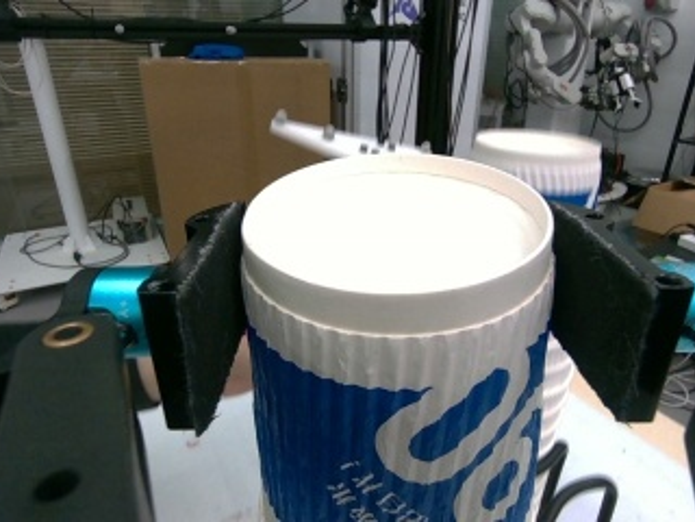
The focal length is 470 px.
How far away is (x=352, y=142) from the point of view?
26.1 cm

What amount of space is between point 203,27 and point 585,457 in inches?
44.94

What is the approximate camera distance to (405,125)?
1542 millimetres

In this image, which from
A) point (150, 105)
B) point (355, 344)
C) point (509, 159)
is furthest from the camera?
point (150, 105)

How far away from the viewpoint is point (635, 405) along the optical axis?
77 millimetres

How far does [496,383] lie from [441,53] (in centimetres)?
141.1

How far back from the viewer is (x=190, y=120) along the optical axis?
70.65 inches

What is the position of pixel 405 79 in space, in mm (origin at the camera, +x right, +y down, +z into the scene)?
(183, -575, 1489)

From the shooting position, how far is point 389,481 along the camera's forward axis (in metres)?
0.08

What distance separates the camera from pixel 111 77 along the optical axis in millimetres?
2163

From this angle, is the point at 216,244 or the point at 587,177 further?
the point at 587,177

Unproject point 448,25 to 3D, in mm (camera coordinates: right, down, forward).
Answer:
(282, -657, 1303)

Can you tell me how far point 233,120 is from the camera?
1.85 meters

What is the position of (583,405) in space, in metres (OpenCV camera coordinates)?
(0.239, 0.146, 0.472)

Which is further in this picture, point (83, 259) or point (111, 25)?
point (83, 259)

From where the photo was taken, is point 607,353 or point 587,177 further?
point 587,177

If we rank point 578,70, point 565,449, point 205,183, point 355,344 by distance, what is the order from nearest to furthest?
point 355,344, point 565,449, point 205,183, point 578,70

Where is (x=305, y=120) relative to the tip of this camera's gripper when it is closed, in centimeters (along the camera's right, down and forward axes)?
(-18.7, -59.3, 186.7)

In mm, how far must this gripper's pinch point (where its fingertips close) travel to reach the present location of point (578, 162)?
171

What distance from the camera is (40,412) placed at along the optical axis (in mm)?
54

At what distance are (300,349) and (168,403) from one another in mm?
23

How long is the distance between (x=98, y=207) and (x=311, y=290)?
8.524ft

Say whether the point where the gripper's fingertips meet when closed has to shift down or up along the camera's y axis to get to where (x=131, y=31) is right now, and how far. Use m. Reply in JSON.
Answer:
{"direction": "up", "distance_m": 0.510}

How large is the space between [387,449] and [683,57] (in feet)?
11.58

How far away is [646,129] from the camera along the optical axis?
117.94 inches

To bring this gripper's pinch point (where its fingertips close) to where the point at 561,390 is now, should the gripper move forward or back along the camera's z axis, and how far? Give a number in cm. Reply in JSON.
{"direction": "forward", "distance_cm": 13.0}

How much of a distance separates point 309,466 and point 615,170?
134.85 inches
